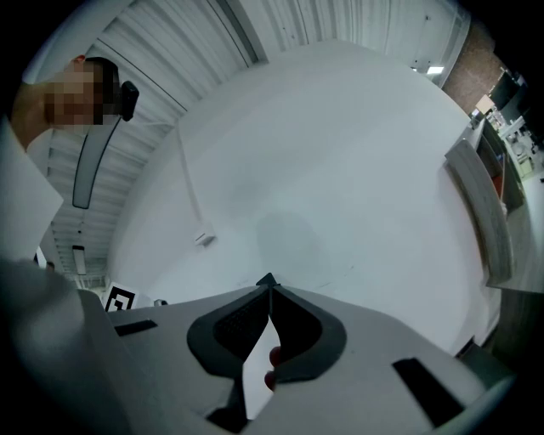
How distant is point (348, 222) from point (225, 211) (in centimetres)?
47.6

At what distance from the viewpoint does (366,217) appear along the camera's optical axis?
366mm

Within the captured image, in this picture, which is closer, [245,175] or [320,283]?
[320,283]

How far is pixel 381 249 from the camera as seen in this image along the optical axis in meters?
0.336

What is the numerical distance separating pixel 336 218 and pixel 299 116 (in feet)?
1.616

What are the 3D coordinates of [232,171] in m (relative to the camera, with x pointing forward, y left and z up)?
(0.554, 0.183, 0.222)

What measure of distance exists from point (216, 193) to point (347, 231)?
1.839ft

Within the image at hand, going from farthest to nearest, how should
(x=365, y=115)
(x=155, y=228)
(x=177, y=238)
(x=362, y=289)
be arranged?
(x=155, y=228)
(x=177, y=238)
(x=365, y=115)
(x=362, y=289)

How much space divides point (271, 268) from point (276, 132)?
1.901ft

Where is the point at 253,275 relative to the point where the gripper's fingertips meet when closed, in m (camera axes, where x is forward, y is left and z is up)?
(0.347, 0.063, -0.157)

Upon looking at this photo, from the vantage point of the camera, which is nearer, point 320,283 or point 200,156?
point 320,283

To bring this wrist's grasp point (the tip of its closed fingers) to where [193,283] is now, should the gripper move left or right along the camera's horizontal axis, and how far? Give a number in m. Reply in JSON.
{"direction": "left", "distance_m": 0.386}

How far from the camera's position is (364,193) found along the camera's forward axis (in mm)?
378

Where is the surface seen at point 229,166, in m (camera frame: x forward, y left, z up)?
(0.563, 0.200, 0.248)

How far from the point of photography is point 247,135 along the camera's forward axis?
1.849 ft

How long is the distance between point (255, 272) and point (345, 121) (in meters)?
0.728

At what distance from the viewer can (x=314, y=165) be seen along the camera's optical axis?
17.49 inches

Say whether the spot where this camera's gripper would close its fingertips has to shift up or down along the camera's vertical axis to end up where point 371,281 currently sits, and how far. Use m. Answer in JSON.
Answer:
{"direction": "down", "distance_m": 0.148}

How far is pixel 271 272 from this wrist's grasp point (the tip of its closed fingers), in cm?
35.5

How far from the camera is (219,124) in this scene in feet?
2.148

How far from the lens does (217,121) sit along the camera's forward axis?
669 millimetres

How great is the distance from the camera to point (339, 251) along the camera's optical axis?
1.244 ft

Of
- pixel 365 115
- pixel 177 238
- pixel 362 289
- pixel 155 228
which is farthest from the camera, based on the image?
pixel 155 228

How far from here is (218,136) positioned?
634mm

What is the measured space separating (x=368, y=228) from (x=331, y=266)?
6.82 inches

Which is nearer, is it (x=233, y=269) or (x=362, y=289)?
(x=362, y=289)

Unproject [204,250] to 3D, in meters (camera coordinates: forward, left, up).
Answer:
(0.541, 0.312, -0.141)
